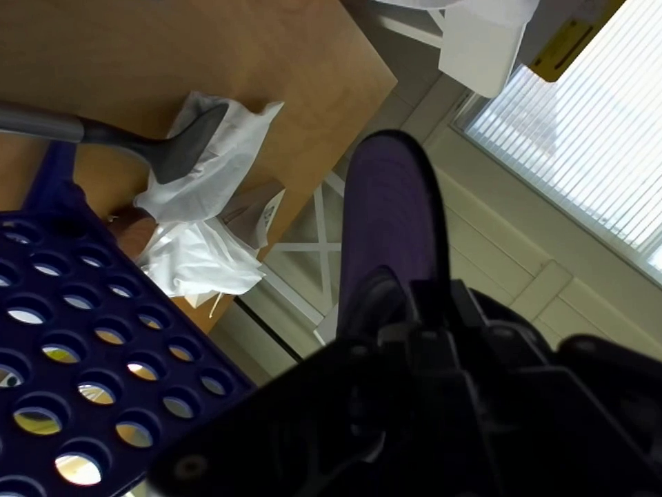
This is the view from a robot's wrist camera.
The distance from the camera to the point at [181, 421] is 28.9 cm.
The difference in camera distance, the point at [566, 205] minus the point at [192, 334], is 107.8 cm.
By my estimate, the point at [629, 264] is 136.4 cm from the camera.
distance from the point at [566, 205] to the point at [192, 334] is roughly 133.7 cm
The distance between the lens and the point at [460, 312] is 14.2 cm.
The actual distance between the point at [151, 80] and the point at [460, 312] is close to 35.0 cm.
The point at [602, 119] and the point at [151, 80] differ in depth, and the closer of them is the point at [151, 80].
distance from the point at [602, 119] to the point at [629, 264] is roughly 41.1 cm
